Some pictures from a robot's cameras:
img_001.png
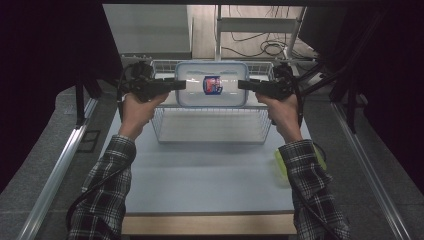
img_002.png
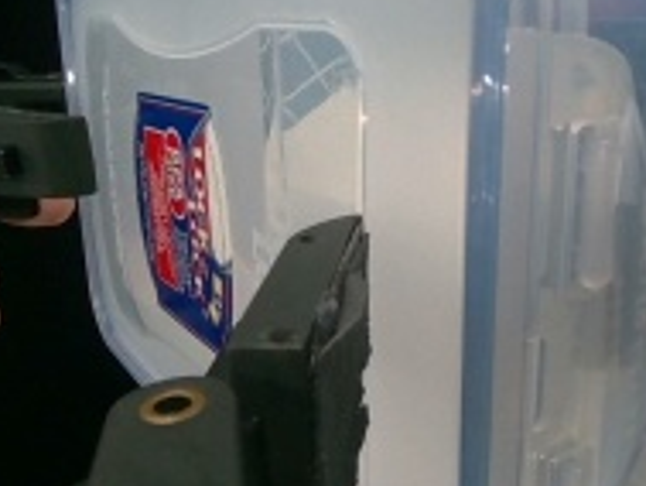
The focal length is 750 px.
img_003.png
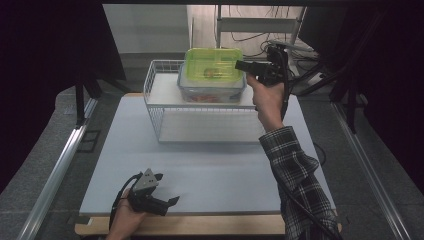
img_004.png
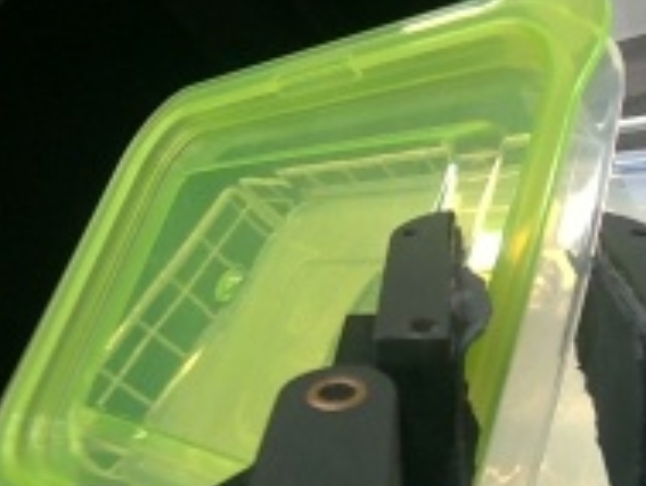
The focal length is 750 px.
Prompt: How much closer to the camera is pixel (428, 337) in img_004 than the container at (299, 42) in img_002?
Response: 45 millimetres.

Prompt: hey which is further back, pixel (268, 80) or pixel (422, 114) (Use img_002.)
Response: Pixel (268, 80).

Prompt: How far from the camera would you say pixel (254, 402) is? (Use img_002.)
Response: 72 millimetres.

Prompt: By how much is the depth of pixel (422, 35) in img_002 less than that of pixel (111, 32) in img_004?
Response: 1143 millimetres.

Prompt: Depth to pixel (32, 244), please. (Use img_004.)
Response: 1165 millimetres.

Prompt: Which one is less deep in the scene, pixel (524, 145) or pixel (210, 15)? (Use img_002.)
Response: Pixel (524, 145).

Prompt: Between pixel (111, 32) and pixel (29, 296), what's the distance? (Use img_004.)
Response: 421 millimetres.

